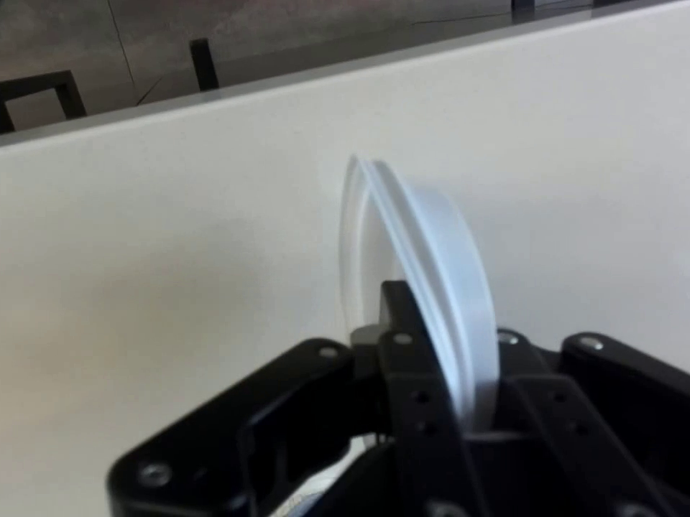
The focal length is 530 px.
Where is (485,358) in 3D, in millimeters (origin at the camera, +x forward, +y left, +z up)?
(122, -32, -23)

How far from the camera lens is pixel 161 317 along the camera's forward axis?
0.187 m

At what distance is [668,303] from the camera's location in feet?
0.825

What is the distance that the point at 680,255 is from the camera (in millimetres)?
242

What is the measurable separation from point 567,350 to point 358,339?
5.2 cm

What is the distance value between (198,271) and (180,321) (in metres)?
0.021

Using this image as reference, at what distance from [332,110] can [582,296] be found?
0.140 meters

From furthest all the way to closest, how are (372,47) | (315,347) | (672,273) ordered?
(372,47) > (672,273) > (315,347)

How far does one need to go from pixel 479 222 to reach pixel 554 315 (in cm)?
6.3

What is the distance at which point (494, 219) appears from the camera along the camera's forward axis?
20.9cm

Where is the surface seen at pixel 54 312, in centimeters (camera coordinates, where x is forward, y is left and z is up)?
(17.6, 10.0, -1.9)

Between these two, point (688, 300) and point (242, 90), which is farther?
point (688, 300)

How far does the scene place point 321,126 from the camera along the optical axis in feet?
0.579

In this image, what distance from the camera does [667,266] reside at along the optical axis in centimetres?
24.3

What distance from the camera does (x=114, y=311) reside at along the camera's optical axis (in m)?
0.181

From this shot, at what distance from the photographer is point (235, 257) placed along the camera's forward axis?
7.33 inches

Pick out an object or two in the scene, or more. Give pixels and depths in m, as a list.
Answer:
- lid (458,266): 0.130 m

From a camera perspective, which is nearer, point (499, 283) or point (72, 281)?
point (72, 281)
